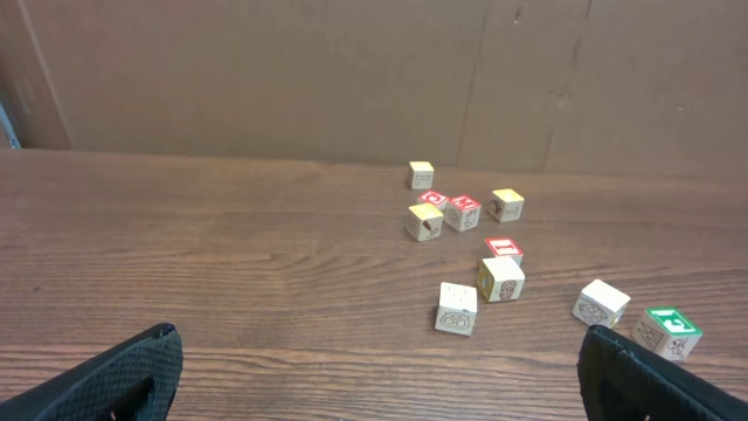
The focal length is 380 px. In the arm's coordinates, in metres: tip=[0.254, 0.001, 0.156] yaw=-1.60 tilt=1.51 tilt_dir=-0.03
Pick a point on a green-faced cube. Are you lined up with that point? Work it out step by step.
Green-faced cube: at (666, 332)
Going straight down, the gripper lands: below the image
Offset right in the image: about 0.240 m
Offset up in the image: about 0.145 m
Image right, in the arm's axes = (cos(yaw), sin(yaw)) = (cos(-1.60), sin(-1.60)) = (-0.029, -1.000)
Image up, in the arm's axes = (-sin(yaw), cos(yaw)) = (1.000, -0.029)
Move = offset right * image right + offset up * image up = 0.240 * (-0.029, -1.000) + 0.145 * (1.000, -0.029) = (0.138, -0.244) m
New position = tip + move = (0.254, 0.001) + (0.138, -0.244) = (0.392, -0.243) m
Distance to move = sqrt(0.138^2 + (-0.244)^2) = 0.280 m
Lined up (within 0.02 m)? 0.280 >= 0.02, so no
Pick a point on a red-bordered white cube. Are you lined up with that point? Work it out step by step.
Red-bordered white cube: at (463, 206)
Going straight down, the gripper lands: below the image
Offset right in the image: about 0.113 m
Offset up in the image: about 0.326 m
Image right, in the arm's axes = (cos(yaw), sin(yaw)) = (cos(-1.60), sin(-1.60)) = (-0.029, -1.000)
Image up, in the arm's axes = (-sin(yaw), cos(yaw)) = (1.000, -0.029)
Move = offset right * image right + offset up * image up = 0.113 * (-0.029, -1.000) + 0.326 * (1.000, -0.029) = (0.323, -0.122) m
New position = tip + move = (0.254, 0.001) + (0.323, -0.122) = (0.577, -0.121) m
Distance to move = sqrt(0.323^2 + (-0.122)^2) = 0.345 m
Lined up (within 0.02 m)? 0.345 >= 0.02, so no
